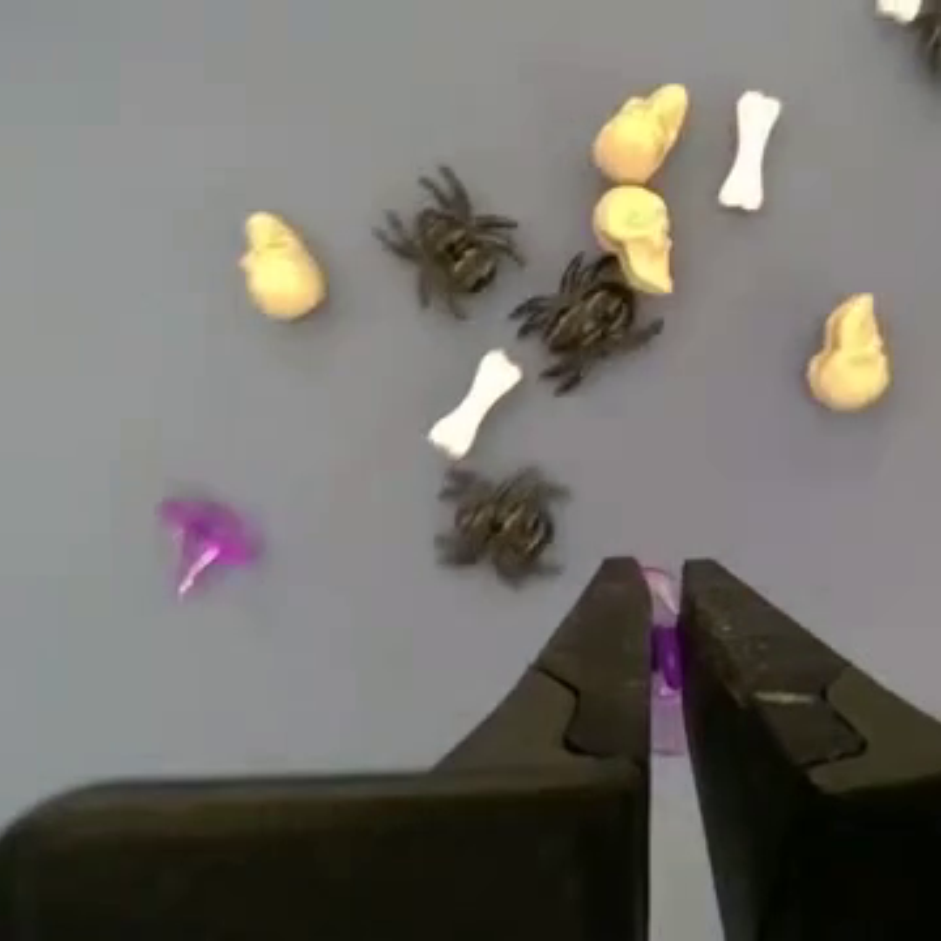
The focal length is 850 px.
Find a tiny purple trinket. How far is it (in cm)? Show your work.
Pixel: (218, 539)
Endpoints: (180, 546), (250, 528)
Apparent size = sqrt((250 - 180)^2 + (546 - 528)^2) = 72 px
Real size: about 1.7 cm
Depth = focal length * real size / apparent size = 850 * 1.7 / 72 = 20.1 cm
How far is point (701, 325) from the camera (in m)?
0.194
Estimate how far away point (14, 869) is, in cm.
3.4
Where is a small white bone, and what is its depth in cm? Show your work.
Pixel: (756, 108)
Endpoints: (739, 206), (761, 96)
Apparent size = sqrt((761 - 739)^2 + (206 - 96)^2) = 112 px
Real size: about 2.4 cm
Depth = focal length * real size / apparent size = 850 * 2.4 / 112 = 18.2 cm
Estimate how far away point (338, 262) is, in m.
0.197
